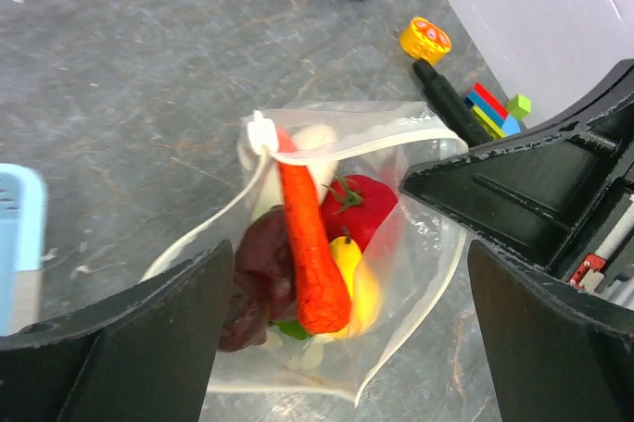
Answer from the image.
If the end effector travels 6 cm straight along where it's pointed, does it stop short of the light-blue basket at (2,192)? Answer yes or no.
yes
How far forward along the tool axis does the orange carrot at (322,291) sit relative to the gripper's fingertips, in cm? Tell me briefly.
Something like 3.9 cm.
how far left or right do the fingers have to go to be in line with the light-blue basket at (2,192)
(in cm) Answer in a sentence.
That's 22.0 cm left.
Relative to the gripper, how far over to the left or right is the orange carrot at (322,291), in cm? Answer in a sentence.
It comes to 2.0 cm left.
